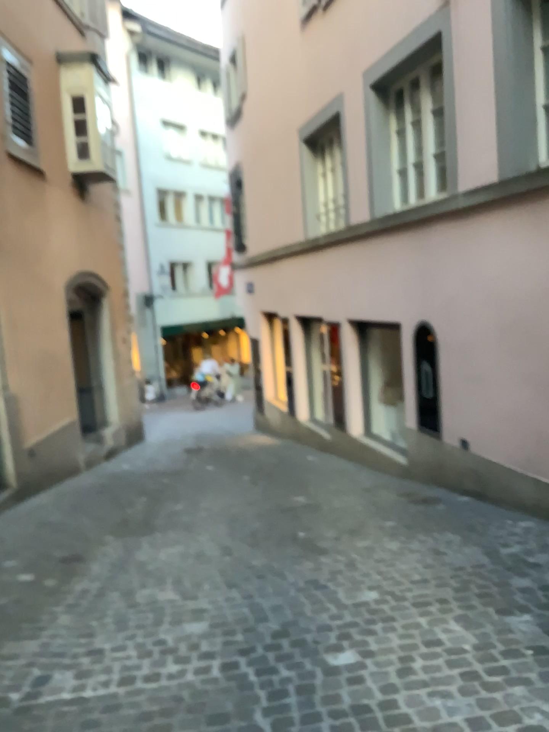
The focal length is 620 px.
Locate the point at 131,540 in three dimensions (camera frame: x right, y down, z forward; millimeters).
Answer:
(-1105, 1423, 4828)

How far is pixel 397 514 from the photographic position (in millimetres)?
4840

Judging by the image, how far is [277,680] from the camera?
2.52m

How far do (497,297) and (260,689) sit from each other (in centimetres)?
327

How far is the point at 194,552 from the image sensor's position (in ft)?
14.5

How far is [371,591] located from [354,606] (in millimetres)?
198

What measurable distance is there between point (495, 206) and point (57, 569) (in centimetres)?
402

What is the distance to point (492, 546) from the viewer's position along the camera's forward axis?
153 inches

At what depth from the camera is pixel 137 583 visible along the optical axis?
389cm

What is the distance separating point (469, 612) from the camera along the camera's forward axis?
2.93 meters

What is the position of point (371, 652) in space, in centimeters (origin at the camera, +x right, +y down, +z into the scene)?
(42, 126, 265)

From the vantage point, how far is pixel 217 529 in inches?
195

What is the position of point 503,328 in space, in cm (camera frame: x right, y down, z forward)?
(172, -22, 464)

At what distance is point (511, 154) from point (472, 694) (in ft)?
11.5

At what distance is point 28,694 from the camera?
2.67 metres

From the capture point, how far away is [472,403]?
4938 millimetres

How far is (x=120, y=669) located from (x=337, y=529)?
2.18 meters
